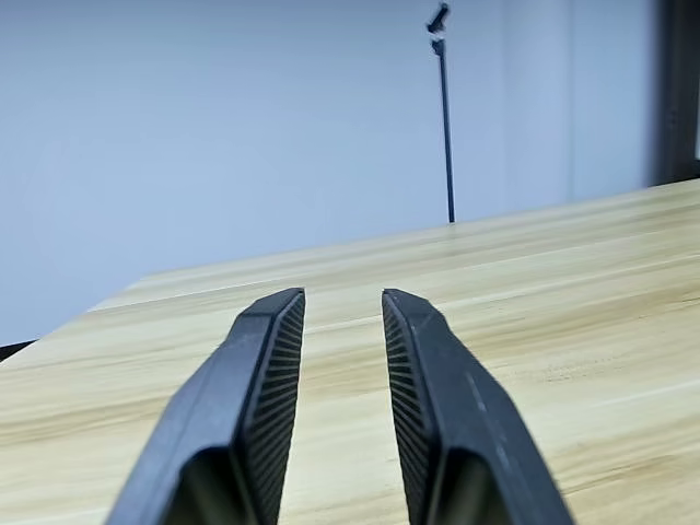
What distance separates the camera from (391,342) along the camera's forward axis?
9.0 centimetres

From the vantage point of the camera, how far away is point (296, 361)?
89 mm

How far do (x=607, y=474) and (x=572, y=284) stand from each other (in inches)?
11.71

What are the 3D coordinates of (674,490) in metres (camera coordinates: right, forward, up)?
(0.162, 0.162, -0.105)

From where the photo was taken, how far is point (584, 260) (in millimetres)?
498

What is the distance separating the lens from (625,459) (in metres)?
0.184

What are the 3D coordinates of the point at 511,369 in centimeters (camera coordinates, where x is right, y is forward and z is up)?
(13.2, 27.6, -7.3)

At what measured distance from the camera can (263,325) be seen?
0.074m

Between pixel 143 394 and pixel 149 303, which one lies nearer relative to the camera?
pixel 143 394

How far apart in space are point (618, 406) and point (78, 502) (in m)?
0.356

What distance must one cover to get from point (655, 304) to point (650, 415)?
0.192m

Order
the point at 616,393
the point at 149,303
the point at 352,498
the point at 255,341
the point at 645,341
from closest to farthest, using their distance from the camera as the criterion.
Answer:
the point at 255,341, the point at 352,498, the point at 616,393, the point at 645,341, the point at 149,303

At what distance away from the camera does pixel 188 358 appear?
1.239 feet

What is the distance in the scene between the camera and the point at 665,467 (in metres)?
0.175

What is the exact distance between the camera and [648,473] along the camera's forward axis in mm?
174

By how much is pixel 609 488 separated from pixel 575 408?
0.203 ft

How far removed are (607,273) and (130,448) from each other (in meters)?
0.556

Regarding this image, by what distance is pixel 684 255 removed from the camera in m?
0.463

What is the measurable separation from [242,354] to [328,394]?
227mm

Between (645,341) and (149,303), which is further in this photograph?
(149,303)

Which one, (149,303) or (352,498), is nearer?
(352,498)

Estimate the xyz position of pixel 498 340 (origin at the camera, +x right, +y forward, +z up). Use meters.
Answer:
(0.142, 0.321, -0.058)

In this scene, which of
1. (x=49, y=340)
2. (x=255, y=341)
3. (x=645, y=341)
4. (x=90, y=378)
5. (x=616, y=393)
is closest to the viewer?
(x=255, y=341)
